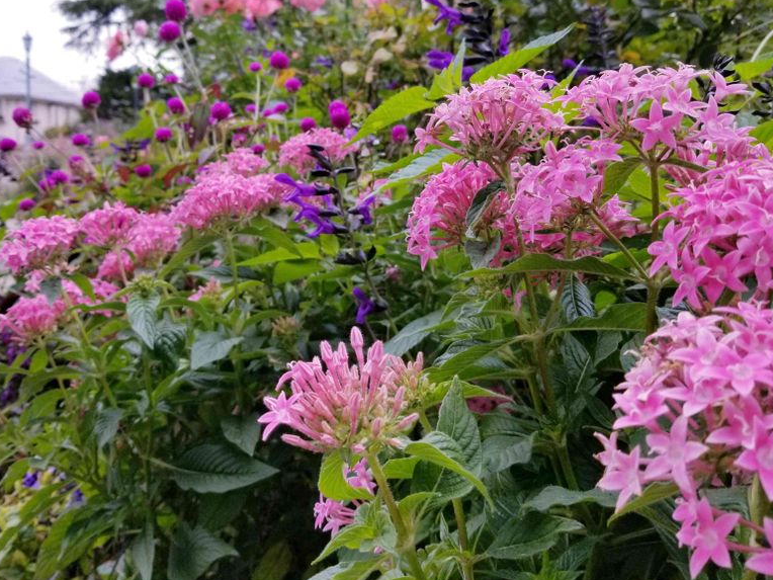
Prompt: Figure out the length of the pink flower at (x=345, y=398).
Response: I'd put the pink flower at (x=345, y=398) at 6.8 centimeters.

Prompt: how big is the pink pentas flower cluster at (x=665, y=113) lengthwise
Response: Roughly 8.6 centimeters at its longest.

